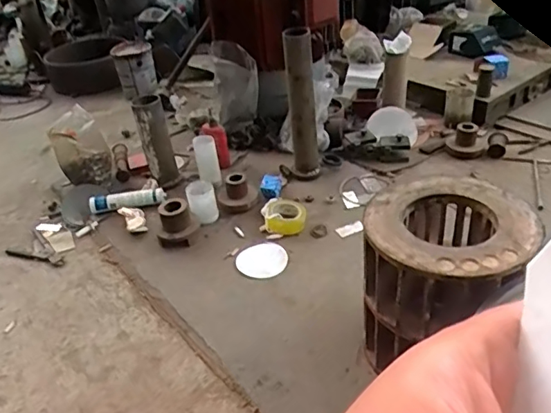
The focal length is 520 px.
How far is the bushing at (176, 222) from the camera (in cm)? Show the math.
Edges: (178, 197), (178, 246)
Real size ≈ 12.6 cm
Size in pixels = 246 − 197 = 49 px
Depth = focal length × real size ÷ size in pixels = 520 × 12.6 ÷ 49 = 133.7 cm
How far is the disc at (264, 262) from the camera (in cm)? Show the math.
Edges: (235, 260), (288, 260)
Real size ≈ 13.4 cm
Size in pixels = 288 − 235 = 53 px
Depth = focal length × real size ÷ size in pixels = 520 × 13.4 ÷ 53 = 131.5 cm
